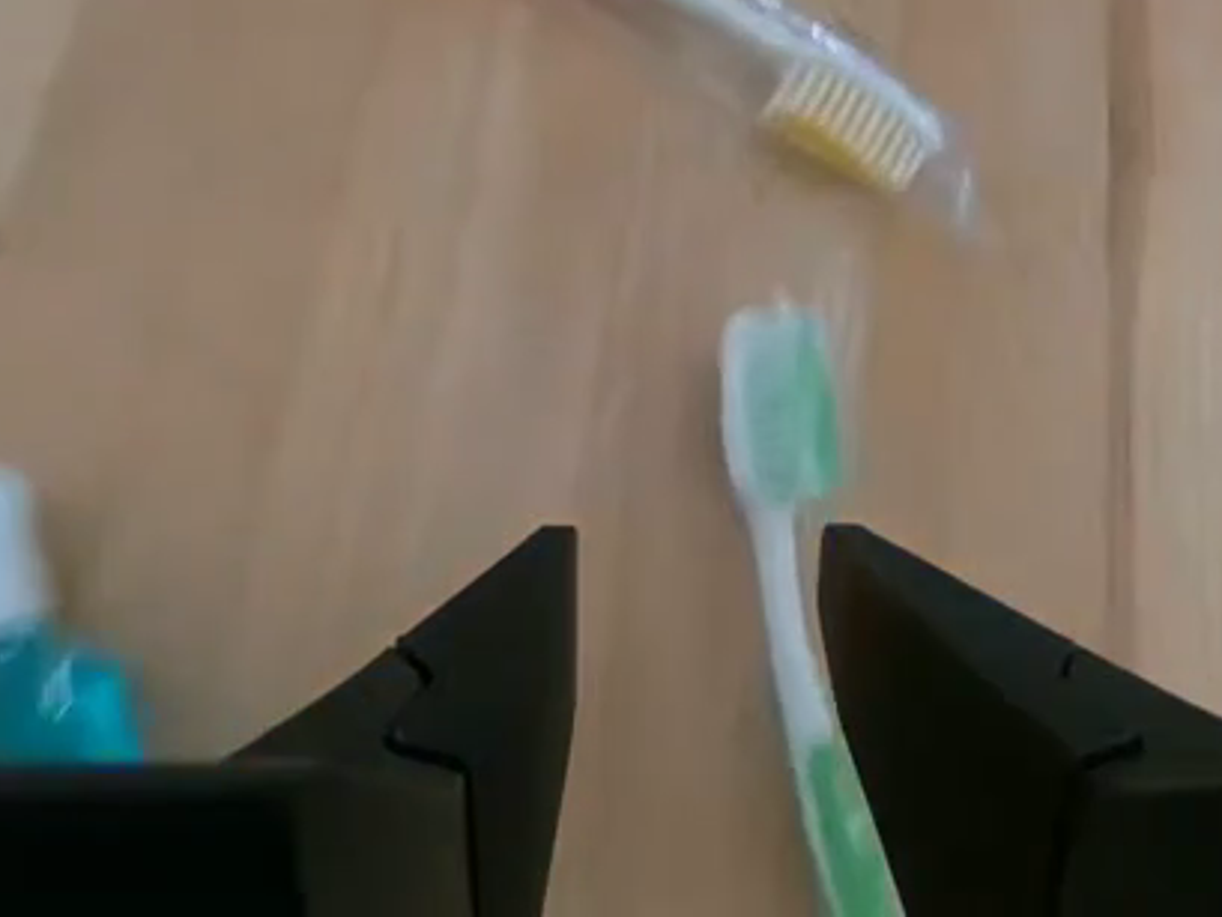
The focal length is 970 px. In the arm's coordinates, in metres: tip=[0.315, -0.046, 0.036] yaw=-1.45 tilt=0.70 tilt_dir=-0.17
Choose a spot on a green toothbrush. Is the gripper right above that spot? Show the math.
Green toothbrush: pixel (781, 392)
Spot straight below the gripper: (608, 596)
Gap right in the image ≈ 0.028 m
Gap up in the image ≈ 0.033 m
Image right, in the arm's axes = (cos(yaw), sin(yaw)) = (cos(-1.45), sin(-1.45)) = (0.121, -0.993)
Image up, in the arm's axes = (-sin(yaw), cos(yaw)) = (0.993, 0.121)
Move = gap right × image right + gap up × image up = 0.028 × (0.121, -0.993) + 0.033 × (0.993, 0.121) = (0.036, -0.024) m
Goal = tip + move = (0.315, -0.046) + (0.036, -0.024) = (0.351, -0.070) m
Length of the move = √(0.036² + (-0.024)²) = 0.043 m
Lined up (within 0.02 m)? 0.043 ≥ 0.02, so no
